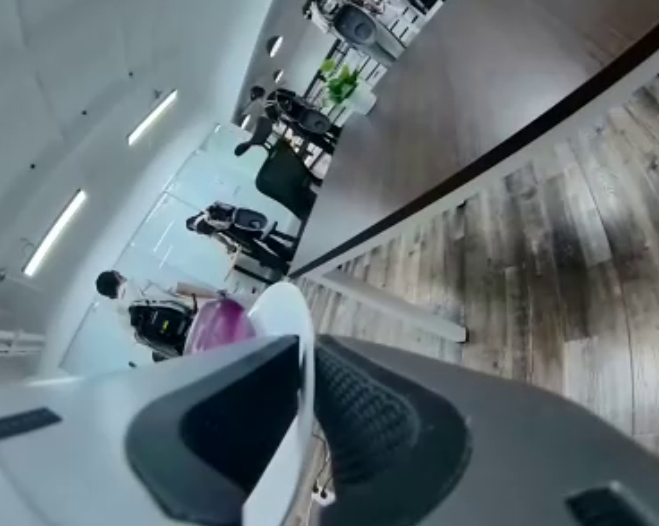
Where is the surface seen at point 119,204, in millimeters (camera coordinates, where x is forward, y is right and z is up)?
(3802, -3591, 859)

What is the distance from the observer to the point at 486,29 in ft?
1.172

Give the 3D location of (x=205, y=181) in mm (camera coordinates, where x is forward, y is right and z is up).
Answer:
(4556, -2319, 1459)

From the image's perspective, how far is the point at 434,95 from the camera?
465 millimetres

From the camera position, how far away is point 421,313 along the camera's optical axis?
0.975m

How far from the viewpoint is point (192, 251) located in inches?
169.03

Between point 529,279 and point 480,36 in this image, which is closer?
point 480,36

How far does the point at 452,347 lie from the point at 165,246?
4480 millimetres

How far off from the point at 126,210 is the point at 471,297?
4.993 meters

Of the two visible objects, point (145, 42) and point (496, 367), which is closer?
point (496, 367)

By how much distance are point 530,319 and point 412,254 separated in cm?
82.4

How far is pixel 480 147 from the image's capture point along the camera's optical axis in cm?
29.8

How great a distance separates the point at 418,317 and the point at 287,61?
5785mm

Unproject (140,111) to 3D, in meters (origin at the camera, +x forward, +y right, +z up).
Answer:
(3.716, -3.427, 2.602)

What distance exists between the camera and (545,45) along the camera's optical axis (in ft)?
0.737

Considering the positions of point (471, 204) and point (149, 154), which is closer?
point (471, 204)

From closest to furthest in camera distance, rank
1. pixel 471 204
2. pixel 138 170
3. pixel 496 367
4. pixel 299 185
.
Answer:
pixel 496 367
pixel 471 204
pixel 299 185
pixel 138 170

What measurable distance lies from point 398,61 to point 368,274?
1410 millimetres

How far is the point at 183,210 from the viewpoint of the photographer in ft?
14.199

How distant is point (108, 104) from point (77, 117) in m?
0.625

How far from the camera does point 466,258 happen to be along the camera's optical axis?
1.224 metres

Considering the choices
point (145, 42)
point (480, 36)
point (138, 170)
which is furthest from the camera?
point (138, 170)

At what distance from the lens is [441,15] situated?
594 millimetres
